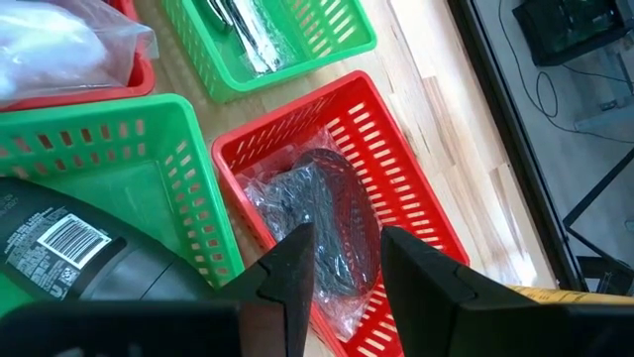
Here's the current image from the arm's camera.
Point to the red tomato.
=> I don't see a red tomato.
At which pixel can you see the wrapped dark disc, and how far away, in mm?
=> x=317, y=212, 183 millimeters
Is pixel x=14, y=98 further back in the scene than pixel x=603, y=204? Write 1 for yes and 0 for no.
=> 0
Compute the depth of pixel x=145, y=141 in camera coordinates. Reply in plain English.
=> 161 millimeters or so.
